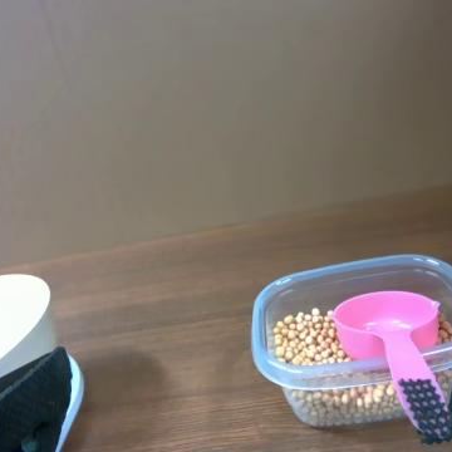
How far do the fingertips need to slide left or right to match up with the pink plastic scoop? 91 mm right.
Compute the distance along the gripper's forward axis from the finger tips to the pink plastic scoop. Looks like 187 mm.
